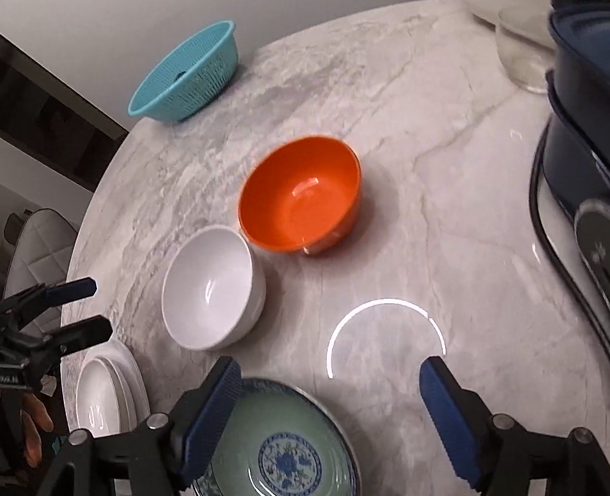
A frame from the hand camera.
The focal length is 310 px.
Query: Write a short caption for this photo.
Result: Bowls on a marbled table
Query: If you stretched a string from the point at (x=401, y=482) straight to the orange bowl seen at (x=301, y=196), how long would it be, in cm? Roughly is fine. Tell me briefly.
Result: Straight line: 25 cm.
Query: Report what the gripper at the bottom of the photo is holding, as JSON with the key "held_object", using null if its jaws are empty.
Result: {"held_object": null}
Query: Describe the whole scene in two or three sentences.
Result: A grey marbled table holds an orange bowl, a white bowl, a light blue plastic basket and a green dish with a blue floral pattern. Open gripper jaws with blue pads reach in from the bottom, and part of another dark gripper shows at the left. A dark appliance with a black cord stands at the right edge, and small white dishes are stacked at the lower left.
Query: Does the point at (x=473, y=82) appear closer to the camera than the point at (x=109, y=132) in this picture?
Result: yes
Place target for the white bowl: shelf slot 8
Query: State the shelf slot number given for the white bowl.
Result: Slot 8
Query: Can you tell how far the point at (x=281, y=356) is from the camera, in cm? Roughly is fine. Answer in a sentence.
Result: It's roughly 23 cm from the lens.
